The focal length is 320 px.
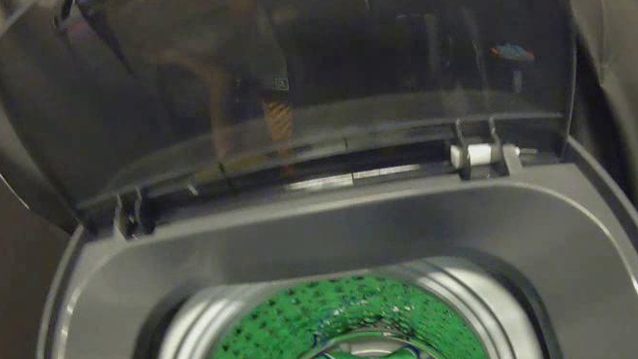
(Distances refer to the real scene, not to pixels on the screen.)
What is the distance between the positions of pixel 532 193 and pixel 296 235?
122mm

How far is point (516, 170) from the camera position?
0.138 metres

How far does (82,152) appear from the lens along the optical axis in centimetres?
15.7

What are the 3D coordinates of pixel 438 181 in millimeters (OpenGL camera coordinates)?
(58, 1, -147)

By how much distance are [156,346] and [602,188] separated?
0.299 m

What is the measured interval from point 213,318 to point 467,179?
198mm

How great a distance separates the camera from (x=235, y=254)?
171mm

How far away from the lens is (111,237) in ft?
0.572

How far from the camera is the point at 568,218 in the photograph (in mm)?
115

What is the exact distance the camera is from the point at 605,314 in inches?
3.29

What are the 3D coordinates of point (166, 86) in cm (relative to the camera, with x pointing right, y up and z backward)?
(-7.8, 6.0, -14.5)

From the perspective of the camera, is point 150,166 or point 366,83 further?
point 150,166

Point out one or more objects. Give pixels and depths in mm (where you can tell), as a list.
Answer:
- washing machine (585, 271): 103 mm
- lid (294, 49)
- drum (489, 310)

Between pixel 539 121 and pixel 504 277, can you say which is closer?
pixel 539 121

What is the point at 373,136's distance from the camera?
0.539 feet

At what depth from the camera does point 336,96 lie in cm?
15.3

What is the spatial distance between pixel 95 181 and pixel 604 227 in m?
0.281
